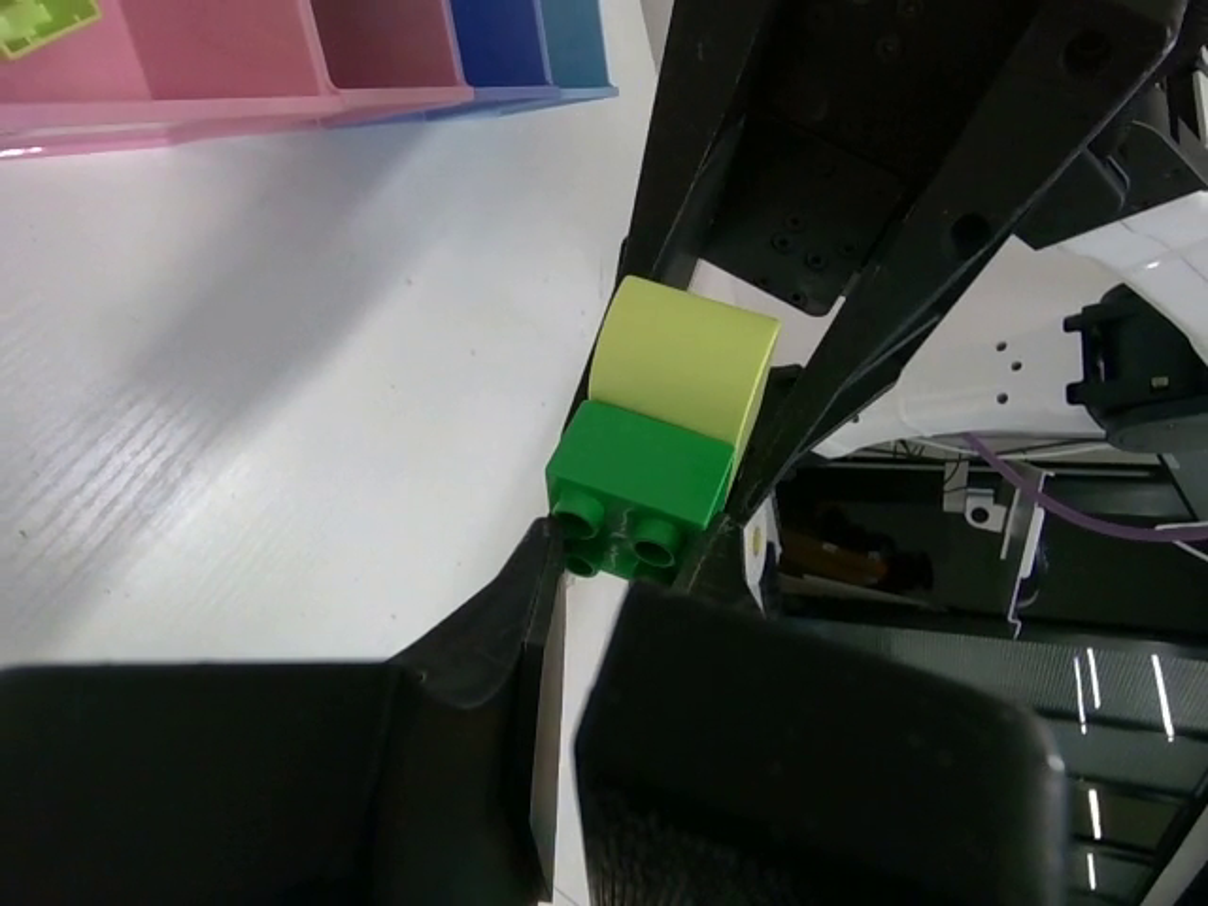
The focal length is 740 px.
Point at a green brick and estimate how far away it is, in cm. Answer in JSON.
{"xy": [635, 482], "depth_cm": 13.7}
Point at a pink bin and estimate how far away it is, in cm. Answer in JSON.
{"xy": [170, 70], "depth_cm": 22.9}
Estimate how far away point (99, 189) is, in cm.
22.4
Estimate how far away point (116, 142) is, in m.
0.23
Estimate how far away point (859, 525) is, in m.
3.80
